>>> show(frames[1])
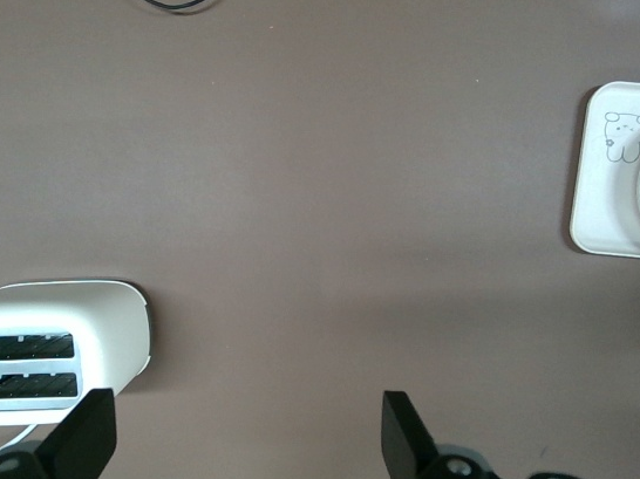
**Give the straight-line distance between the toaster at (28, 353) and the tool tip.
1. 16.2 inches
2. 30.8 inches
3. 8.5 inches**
1.

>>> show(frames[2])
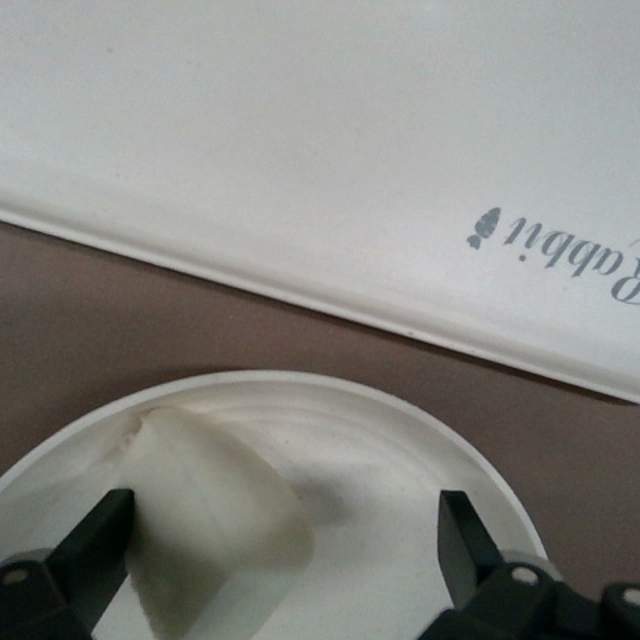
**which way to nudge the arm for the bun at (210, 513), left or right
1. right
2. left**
2.

